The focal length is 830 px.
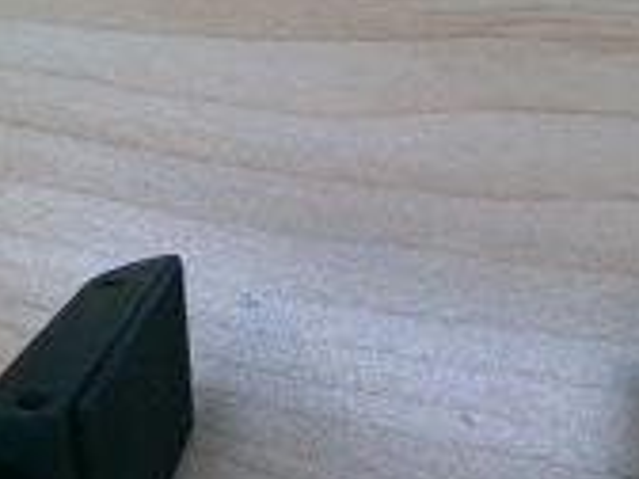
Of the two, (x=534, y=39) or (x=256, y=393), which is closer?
(x=256, y=393)

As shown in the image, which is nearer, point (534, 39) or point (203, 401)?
point (203, 401)

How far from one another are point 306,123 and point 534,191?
0.037 meters

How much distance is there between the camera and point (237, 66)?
5.51 inches

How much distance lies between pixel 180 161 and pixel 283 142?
0.053ft

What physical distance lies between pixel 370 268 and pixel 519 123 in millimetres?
36

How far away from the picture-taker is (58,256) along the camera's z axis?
12.2 cm

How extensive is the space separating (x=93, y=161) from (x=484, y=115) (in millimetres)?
62

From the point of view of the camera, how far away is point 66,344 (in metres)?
0.076

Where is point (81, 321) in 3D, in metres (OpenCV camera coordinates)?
(-0.023, 0.008, 0.080)

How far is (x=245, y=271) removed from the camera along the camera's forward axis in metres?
0.120

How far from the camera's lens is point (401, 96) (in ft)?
0.446

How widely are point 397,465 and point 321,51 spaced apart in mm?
71

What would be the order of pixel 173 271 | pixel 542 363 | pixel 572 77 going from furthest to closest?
pixel 572 77
pixel 542 363
pixel 173 271

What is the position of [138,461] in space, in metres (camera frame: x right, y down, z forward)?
(-0.017, 0.021, 0.077)

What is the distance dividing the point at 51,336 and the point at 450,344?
0.185 feet

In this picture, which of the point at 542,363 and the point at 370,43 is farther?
the point at 370,43

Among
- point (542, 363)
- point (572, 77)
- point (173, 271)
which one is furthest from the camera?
point (572, 77)

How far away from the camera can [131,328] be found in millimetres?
79

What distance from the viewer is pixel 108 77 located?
139 mm

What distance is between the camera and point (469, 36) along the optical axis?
14.3 cm

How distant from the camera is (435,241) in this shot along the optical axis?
0.401 ft

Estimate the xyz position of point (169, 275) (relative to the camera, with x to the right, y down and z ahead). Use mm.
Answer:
(-16, 4, 90)
